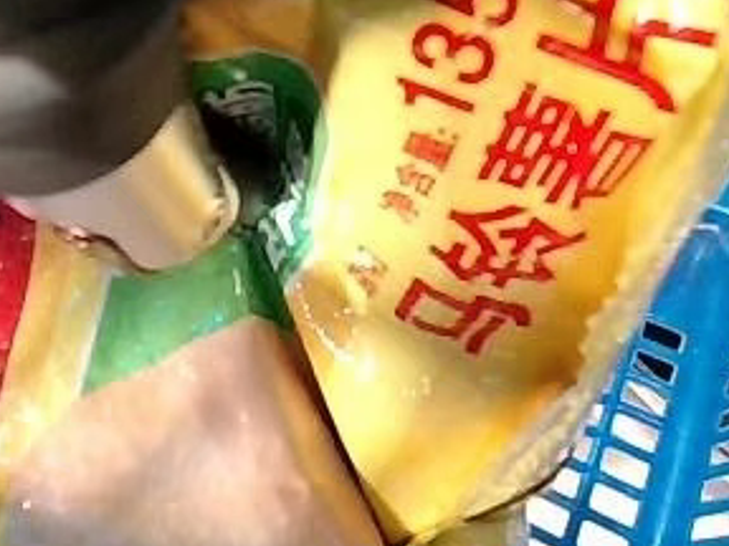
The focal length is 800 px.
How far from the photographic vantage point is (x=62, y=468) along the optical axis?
88 millimetres

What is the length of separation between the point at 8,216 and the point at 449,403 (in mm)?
51

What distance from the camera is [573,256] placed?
82 mm

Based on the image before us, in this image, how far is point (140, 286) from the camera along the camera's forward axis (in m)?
0.088

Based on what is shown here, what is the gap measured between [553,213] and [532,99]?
0.037 feet

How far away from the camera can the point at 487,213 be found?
8.0 centimetres

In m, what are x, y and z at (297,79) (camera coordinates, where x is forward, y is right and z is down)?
(0.080, -0.007, -0.020)

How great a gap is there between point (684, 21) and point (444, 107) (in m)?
0.023

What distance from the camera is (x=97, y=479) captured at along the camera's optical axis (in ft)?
0.289

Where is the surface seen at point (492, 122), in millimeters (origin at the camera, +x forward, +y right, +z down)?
(78, 12, -15)

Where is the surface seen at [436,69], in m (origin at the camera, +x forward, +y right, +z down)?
(0.077, 0.007, -0.020)

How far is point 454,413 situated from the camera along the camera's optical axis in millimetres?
87

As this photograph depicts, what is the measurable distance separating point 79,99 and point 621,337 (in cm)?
5.9

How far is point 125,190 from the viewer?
2.86 inches

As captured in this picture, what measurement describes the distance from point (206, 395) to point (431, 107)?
0.039 meters

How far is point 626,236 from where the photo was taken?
8.2cm

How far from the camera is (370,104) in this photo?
7.8cm
